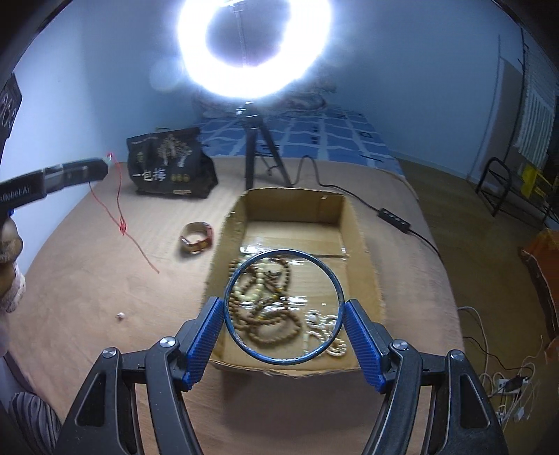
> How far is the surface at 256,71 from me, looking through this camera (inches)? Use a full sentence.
The camera is separated from the surface at 256,71 by 10.5 inches.
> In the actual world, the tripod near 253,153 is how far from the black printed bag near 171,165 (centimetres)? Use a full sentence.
As the crow flies, the tripod near 253,153 to the black printed bag near 171,165 is 19.0 centimetres.
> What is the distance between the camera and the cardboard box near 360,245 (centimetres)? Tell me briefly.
The cardboard box near 360,245 sits 26.3 centimetres from the camera.
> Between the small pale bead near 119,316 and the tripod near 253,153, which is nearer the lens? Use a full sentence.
Looking at the tripod near 253,153 and the small pale bead near 119,316, the camera sits closer to the small pale bead.
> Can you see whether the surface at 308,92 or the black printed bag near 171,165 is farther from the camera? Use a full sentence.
Comparing the surface at 308,92 with the black printed bag near 171,165, the object at greater depth is the surface at 308,92.
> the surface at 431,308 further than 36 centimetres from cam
No
